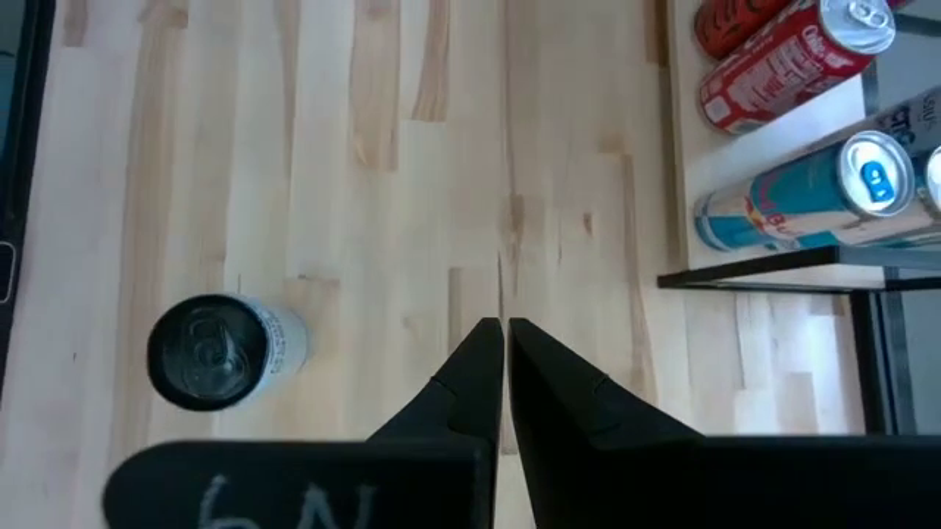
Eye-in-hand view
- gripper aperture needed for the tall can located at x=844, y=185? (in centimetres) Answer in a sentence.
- The tall can located at x=844, y=185 has a width of 4.9 centimetres.
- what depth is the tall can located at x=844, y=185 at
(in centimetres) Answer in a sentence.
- In camera coordinates, the tall can located at x=844, y=185 has a depth of 27.4 centimetres.
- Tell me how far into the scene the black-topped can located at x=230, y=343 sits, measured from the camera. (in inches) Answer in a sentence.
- The z-distance from the camera to the black-topped can located at x=230, y=343 is 8.9 inches.
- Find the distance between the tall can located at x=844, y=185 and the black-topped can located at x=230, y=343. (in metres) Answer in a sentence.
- The 3D distance between the tall can located at x=844, y=185 and the black-topped can located at x=230, y=343 comes to 0.345 metres.
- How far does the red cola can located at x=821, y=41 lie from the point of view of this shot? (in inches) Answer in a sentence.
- The depth of the red cola can located at x=821, y=41 is 12.1 inches.
